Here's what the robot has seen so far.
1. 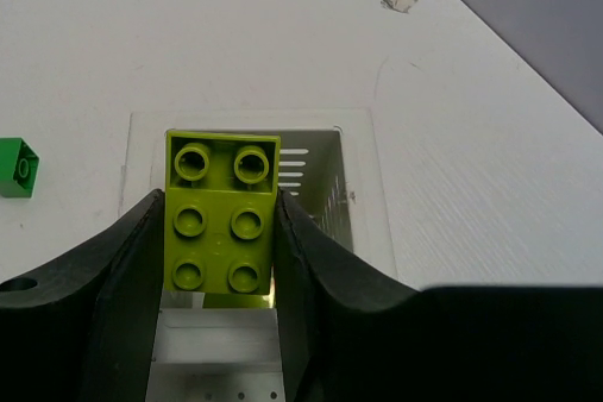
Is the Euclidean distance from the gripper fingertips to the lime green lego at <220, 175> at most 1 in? Yes
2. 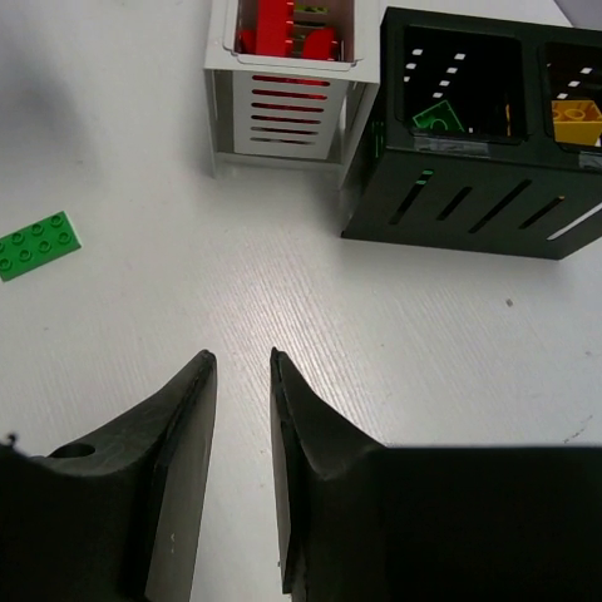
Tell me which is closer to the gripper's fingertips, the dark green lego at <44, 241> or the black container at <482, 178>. The black container
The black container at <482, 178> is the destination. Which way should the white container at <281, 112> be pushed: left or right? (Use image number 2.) Right
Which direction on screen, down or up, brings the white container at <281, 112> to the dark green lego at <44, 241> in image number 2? Down
